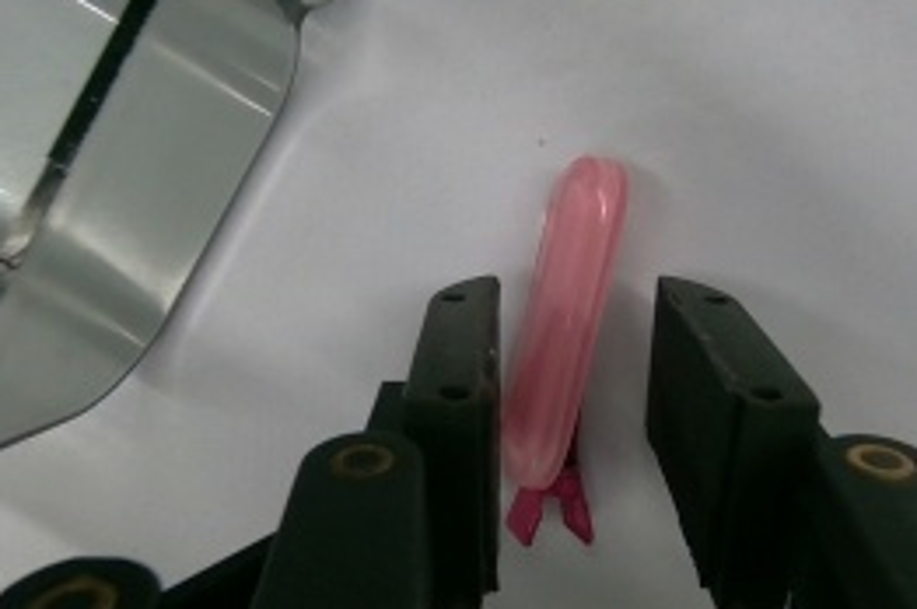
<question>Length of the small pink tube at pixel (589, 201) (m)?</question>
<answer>0.047</answer>
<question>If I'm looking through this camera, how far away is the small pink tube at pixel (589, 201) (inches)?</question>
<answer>4.2</answer>
